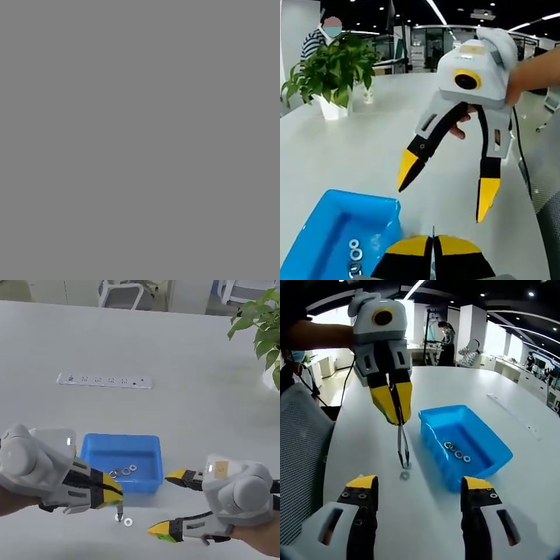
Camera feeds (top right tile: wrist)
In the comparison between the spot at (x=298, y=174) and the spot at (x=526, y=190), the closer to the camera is the spot at (x=526, y=190).
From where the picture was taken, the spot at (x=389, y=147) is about forty-three centimetres away.
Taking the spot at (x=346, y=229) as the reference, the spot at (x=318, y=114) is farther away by fifty-three centimetres.
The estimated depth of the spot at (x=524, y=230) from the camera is twenty centimetres.
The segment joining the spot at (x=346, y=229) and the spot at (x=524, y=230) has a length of twenty-eight centimetres.
